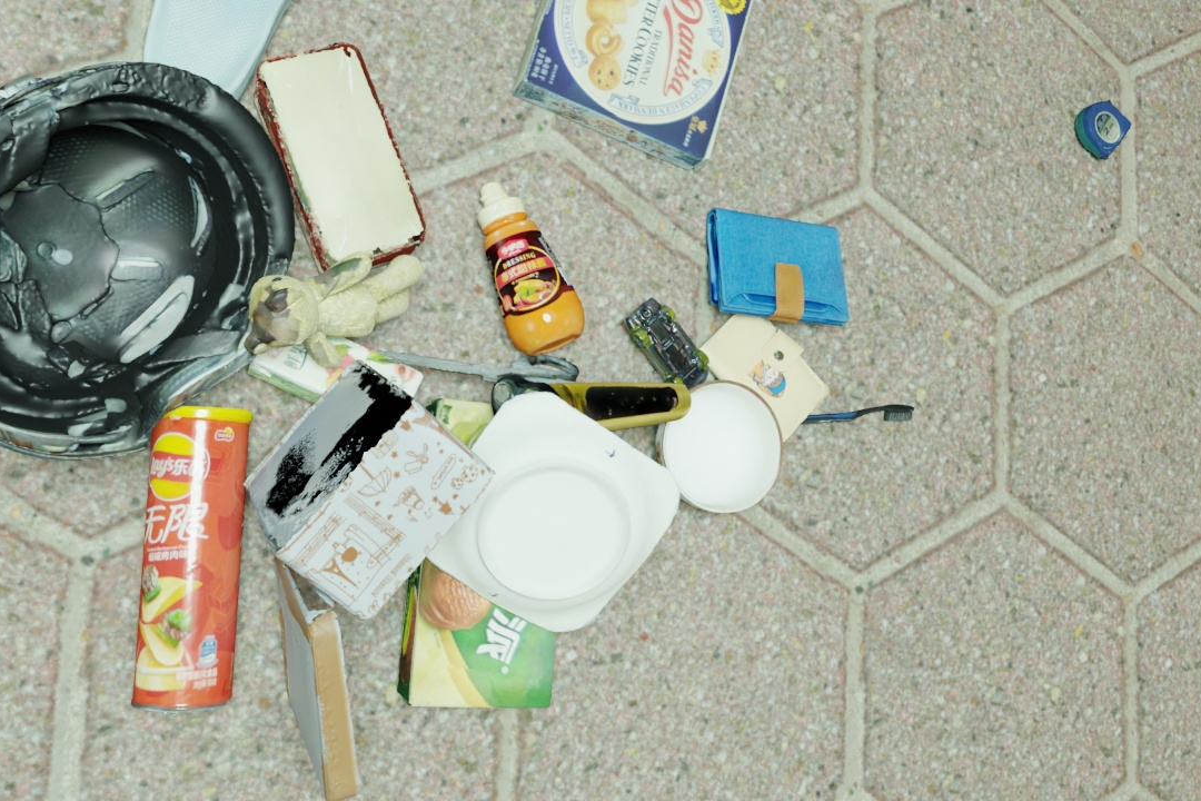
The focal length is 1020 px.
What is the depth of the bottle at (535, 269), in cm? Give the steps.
Endpoints: (490, 182), (557, 349)
True size ~ 15.1 cm
Size in the image = sqrt((557 - 490)**2 + (349 - 182)**2) = 180 px
Distance = focal length * true size / size in the image = 1020 * 15.1 / 180 = 85.6 cm
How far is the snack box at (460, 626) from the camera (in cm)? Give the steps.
Endpoints: (485, 402), (458, 707)
True size ~ 24.5 cm
Size in the image = sqrt((485 - 458)**2 + (707 - 402)**2) = 306 px
Distance = focal length * true size / size in the image = 1020 * 24.5 / 306 = 81.7 cm
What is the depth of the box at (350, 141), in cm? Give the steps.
Endpoints: (299, 53), (378, 264)
True size ~ 17.7 cm
Size in the image = sqrt((378 - 299)**2 + (264 - 53)**2) = 225 px
Distance = focal length * true size / size in the image = 1020 * 17.7 / 225 = 80.2 cm
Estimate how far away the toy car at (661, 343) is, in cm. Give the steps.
Endpoints: (638, 306), (696, 385)
True size ~ 8.7 cm
Size in the image = sqrt((696 - 638)**2 + (385 - 306)**2) = 98 px
Distance = focal length * true size / size in the image = 1020 * 8.7 / 98 = 90.6 cm
